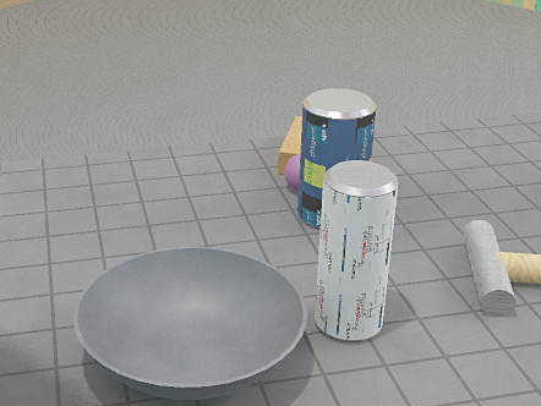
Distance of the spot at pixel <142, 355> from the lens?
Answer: 0.621 metres.
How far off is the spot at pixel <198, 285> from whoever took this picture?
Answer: 0.676 metres.
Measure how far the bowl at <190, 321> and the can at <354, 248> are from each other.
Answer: 0.148 metres.
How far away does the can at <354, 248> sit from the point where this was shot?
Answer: 0.606 metres.
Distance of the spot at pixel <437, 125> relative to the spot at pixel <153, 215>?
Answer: 0.394 metres.
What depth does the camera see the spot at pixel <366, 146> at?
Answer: 0.760 metres.
